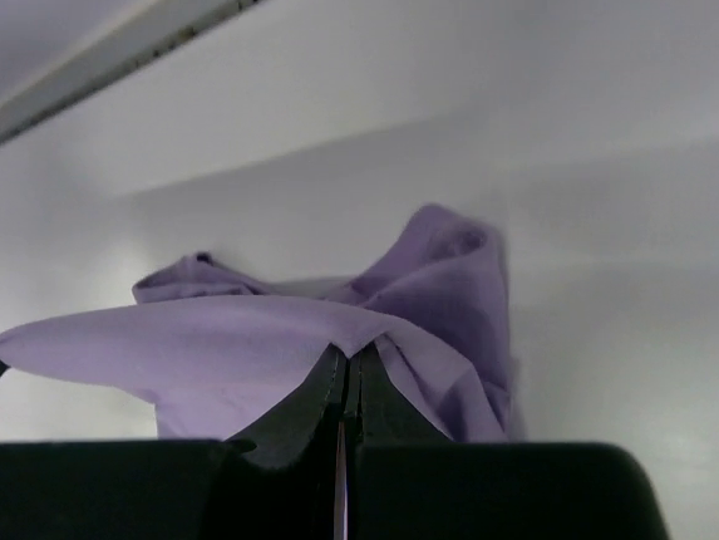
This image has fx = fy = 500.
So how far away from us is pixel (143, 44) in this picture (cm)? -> Around 30.2 centimeters
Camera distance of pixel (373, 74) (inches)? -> Around 8.5 inches
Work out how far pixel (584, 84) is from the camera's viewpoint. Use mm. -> Around 170 millimeters
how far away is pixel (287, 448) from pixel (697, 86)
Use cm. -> Around 16.3 centimeters
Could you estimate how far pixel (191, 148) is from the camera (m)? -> Around 0.294 meters
